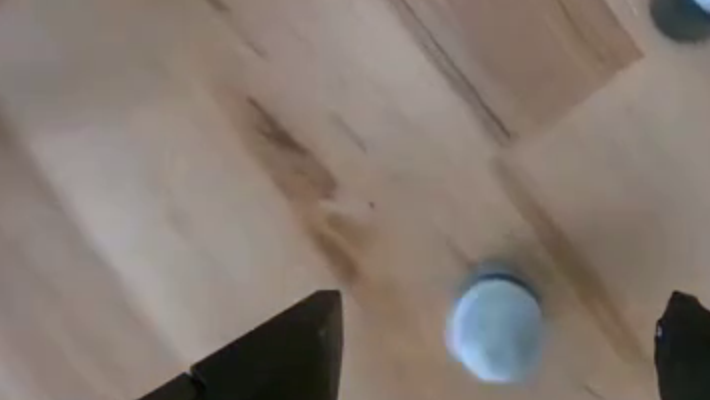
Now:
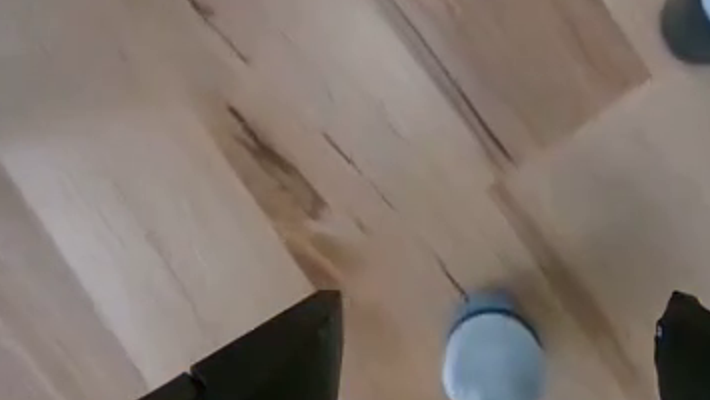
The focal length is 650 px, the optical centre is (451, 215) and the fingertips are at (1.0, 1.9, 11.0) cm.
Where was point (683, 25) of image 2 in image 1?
[670, 7]
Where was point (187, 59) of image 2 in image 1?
[205, 53]
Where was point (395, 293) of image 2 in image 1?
[404, 265]
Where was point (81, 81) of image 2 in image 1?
[106, 75]
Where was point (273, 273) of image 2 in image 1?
[291, 251]
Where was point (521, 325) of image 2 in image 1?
[522, 288]
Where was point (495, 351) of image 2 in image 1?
[497, 310]
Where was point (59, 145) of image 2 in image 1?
[86, 136]
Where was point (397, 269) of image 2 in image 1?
[406, 242]
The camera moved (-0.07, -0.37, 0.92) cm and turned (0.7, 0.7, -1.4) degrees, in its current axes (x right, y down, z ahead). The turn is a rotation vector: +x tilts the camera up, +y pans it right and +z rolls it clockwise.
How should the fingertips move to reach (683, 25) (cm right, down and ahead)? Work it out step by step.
In image 1: (670, 7)
Lens distortion: small
With the camera's turn undone = (670, 7) rotated by (-0.7, -0.7, 1.4) degrees = (665, 22)
Disparity in x = 665 - 683 = -18 px
Pixels from centre = 665 - 451 = 214 px
Depth = (focal length * move right - pixels from centre * move ahead) / disparity = (650 * (-0.07) - 214 * 0.92) / (-18) = (-45.5 - 196.88) / (-18) = -242.38 / (-18) = 13.5 cm
Right of the camera = (x - centre x) * depth / focal length = (683 - 451) * 13.5 / 650 = 4.8 cm
Down from the camera = (y - centre y) * depth / focal length = (25 - 215) * 13.5 / 650 = -3.9 cm
From the fingertips = (right, down, depth) - fingertips = (4.8, -3.9, 13.5) - (1.0, 1.9, 11.0) = (3.8, -5.8, 2.5) cm
If I closed now, would that point be between the fingertips? no
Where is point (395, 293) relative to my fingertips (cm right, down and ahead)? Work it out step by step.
In image 1: (404, 265)
Lens distortion: small
With the camera's turn undone = (404, 265) rotated by (-0.7, -0.7, 1.4) degrees = (395, 272)
Disparity in y = 272 - 293 = -21 px
Pixels from centre = 272 - 215 = 57 px
Depth = (focal length * move down - pixels from centre * move ahead) / disparity = (650 * (-0.37) - 57 * 0.92) / (-21) = (-240.5 - 52.44) / (-21) = -292.94 / (-21) = 13.9 cm
Right of the camera = (x - centre x) * depth / focal length = (395 - 451) * 13.9 / 650 = -1.2 cm
Down from the camera = (y - centre y) * depth / focal length = (293 - 215) * 13.9 / 650 = 1.7 cm
From the fingertips = (right, down, depth) - fingertips = (-1.2, 1.7, 13.9) - (1.0, 1.9, 11.0) = (-2.2, -0.2, 2.9) cm
If I closed now, would that point be between the fingertips? no
